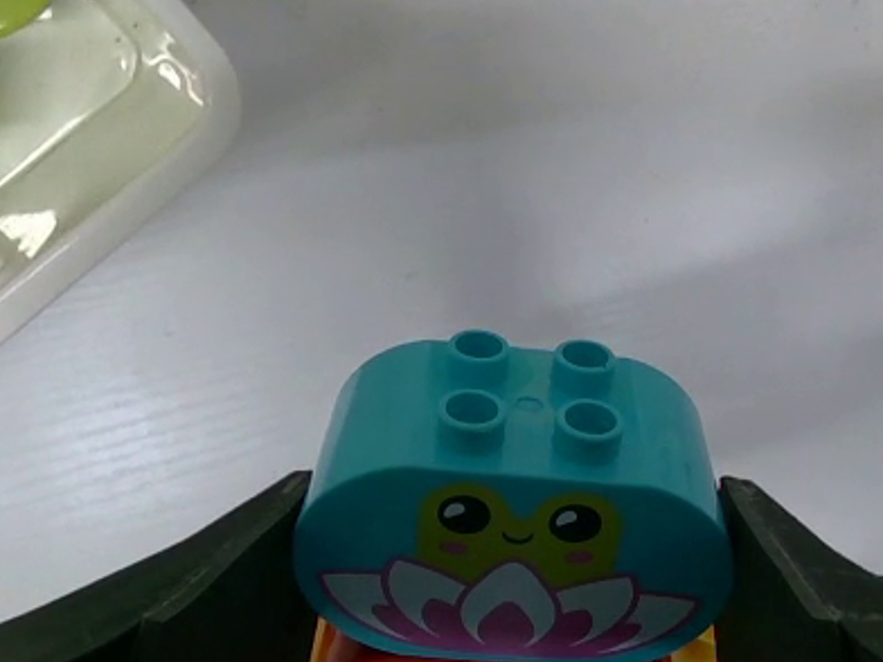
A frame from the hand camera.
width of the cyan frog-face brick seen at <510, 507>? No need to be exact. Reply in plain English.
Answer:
It's about 6 cm across.
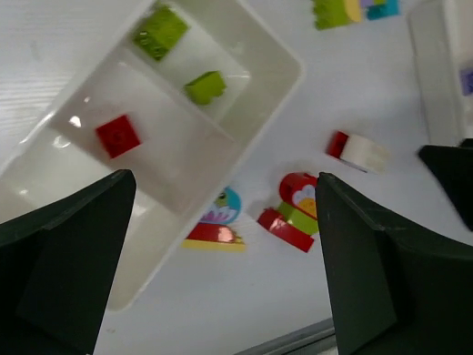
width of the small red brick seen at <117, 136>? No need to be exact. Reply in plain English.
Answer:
It's about 3 cm across.
